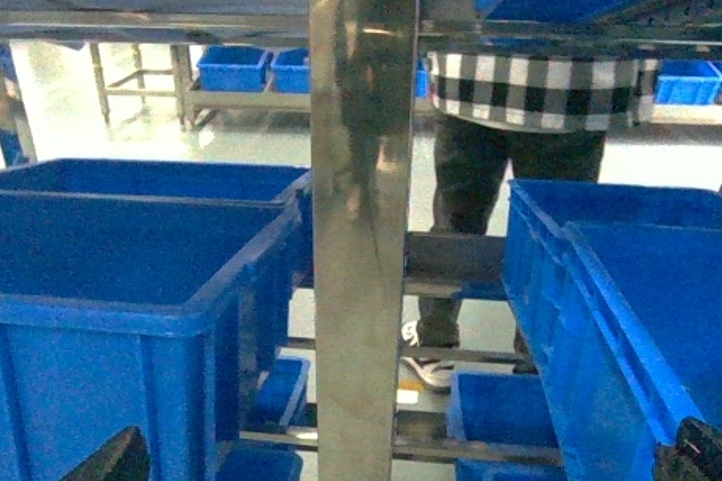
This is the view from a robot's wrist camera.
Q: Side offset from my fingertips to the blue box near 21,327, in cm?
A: left: 22.1 cm
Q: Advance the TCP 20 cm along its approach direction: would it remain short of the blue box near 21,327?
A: yes
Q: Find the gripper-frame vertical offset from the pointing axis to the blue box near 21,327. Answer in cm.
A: down: 15.3 cm
